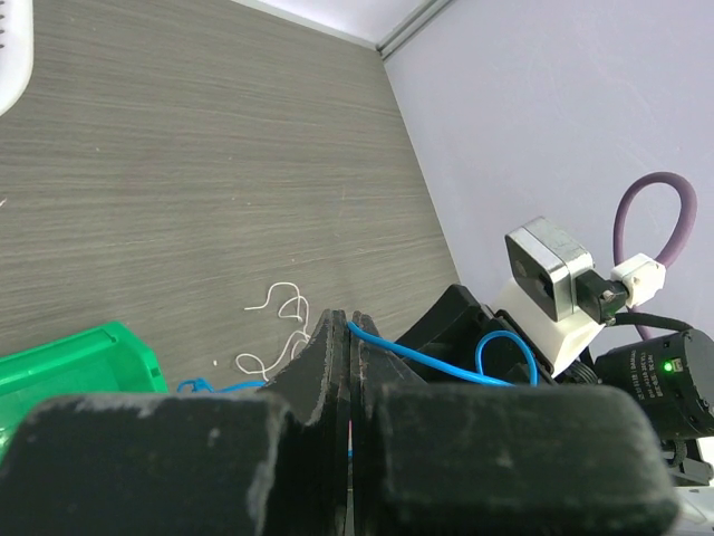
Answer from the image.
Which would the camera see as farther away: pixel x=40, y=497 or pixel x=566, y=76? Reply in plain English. My answer is pixel x=566, y=76.
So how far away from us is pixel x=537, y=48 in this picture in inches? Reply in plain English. 29 inches or so.
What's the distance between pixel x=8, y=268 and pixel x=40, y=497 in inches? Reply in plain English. Somewhere around 17 inches.
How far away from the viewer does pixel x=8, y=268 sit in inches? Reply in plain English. 14 inches from the camera.
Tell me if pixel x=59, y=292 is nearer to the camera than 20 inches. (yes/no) Yes.
